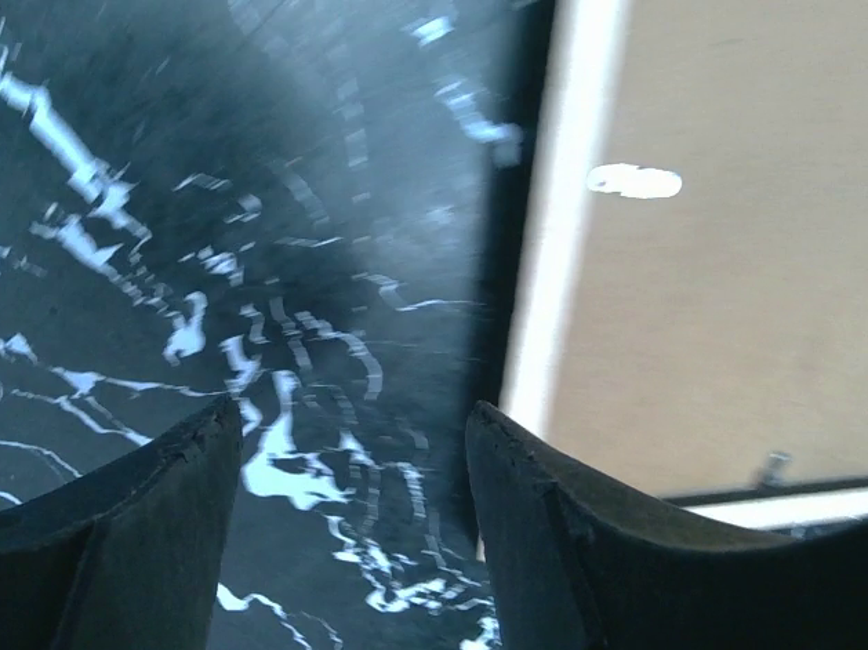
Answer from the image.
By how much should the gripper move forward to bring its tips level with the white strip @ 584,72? 0.078 meters
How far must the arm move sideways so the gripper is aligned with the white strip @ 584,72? Right by 0.064 meters
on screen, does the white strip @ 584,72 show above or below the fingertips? Above
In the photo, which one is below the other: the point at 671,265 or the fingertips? The fingertips
